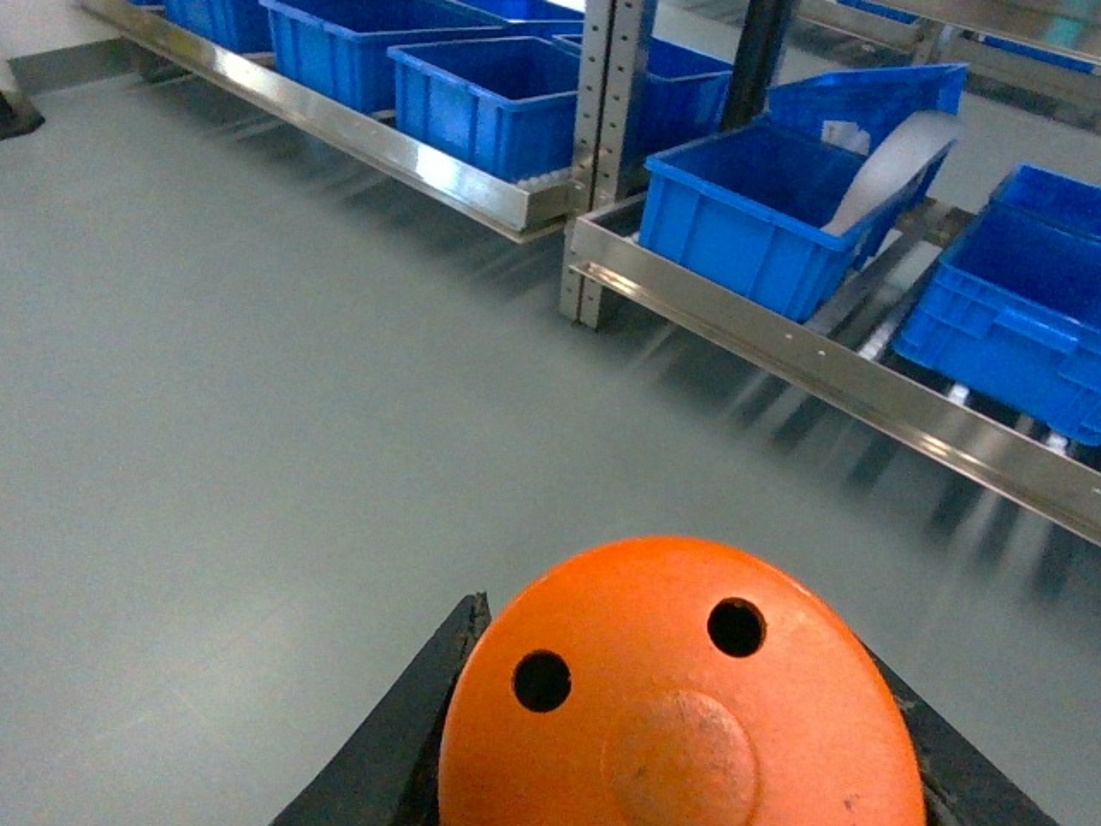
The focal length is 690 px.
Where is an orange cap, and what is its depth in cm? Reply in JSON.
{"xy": [680, 689], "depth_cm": 6.6}
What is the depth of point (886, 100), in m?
1.384
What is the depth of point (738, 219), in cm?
109.9
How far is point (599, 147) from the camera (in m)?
1.323
